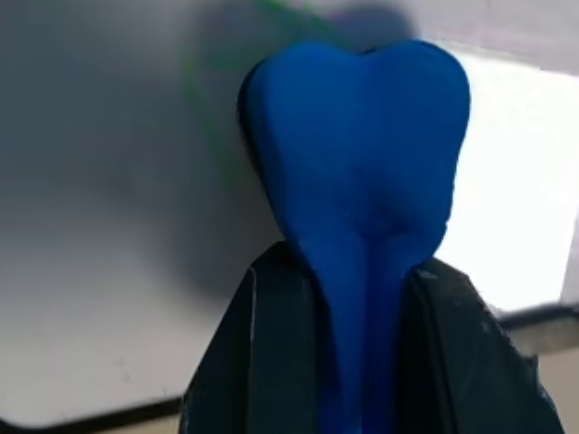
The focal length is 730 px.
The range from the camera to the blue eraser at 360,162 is 10.5 centimeters.
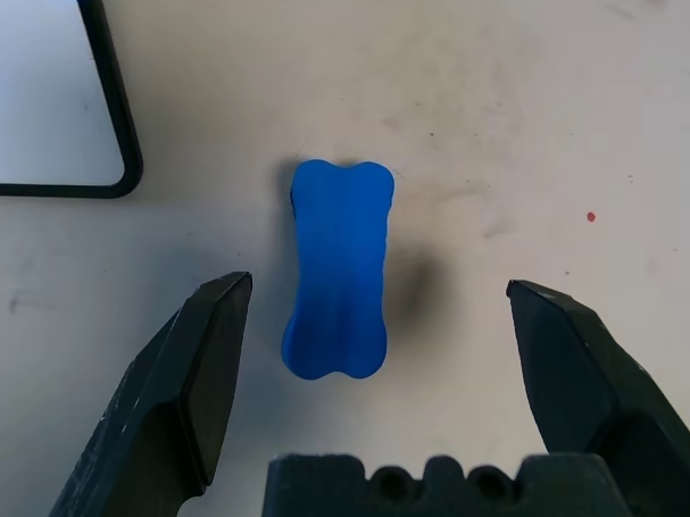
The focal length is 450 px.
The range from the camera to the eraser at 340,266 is 13.6 centimeters.
